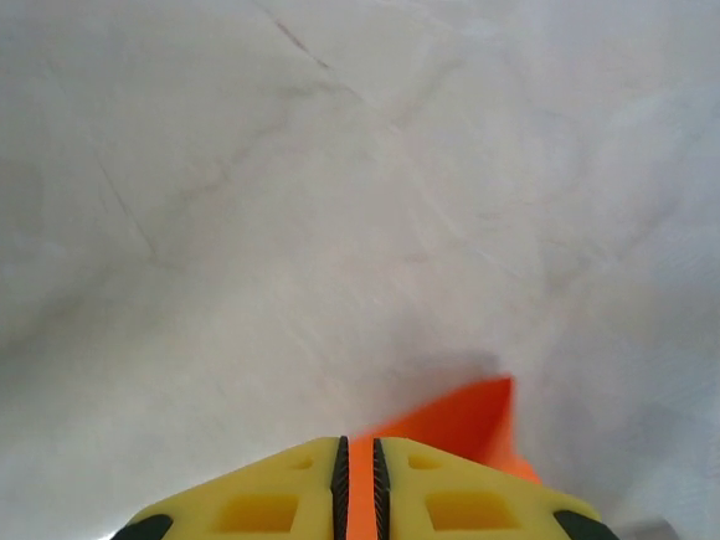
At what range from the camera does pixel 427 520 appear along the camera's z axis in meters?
0.062

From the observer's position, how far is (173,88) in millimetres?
112

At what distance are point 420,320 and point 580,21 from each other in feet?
0.506

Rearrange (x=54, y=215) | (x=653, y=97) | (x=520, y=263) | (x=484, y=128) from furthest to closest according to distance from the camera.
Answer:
1. (x=653, y=97)
2. (x=520, y=263)
3. (x=484, y=128)
4. (x=54, y=215)

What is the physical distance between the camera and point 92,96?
102mm

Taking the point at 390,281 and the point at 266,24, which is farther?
the point at 390,281

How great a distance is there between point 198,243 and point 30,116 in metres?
0.043

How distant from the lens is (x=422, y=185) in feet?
0.542

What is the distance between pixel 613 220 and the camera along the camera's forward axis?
25.4cm

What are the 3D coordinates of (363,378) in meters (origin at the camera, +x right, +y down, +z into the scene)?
(0.001, 0.035, 0.157)

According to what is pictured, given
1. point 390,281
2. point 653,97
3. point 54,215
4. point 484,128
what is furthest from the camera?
point 653,97

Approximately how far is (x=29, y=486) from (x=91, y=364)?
28 mm

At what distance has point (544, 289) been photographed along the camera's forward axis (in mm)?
219

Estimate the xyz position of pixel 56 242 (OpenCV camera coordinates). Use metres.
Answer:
(-0.063, -0.006, 0.101)

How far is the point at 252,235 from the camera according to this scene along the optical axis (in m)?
0.128

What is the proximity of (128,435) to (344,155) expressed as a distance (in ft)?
0.306

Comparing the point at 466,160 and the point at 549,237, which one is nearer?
the point at 466,160

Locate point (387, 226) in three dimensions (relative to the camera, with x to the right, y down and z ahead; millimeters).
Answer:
(9, -14, 157)

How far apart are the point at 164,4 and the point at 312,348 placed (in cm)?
9.4

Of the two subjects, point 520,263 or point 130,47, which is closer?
point 130,47

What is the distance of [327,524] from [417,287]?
0.371 feet

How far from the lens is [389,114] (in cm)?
15.3

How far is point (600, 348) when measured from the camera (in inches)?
10.18
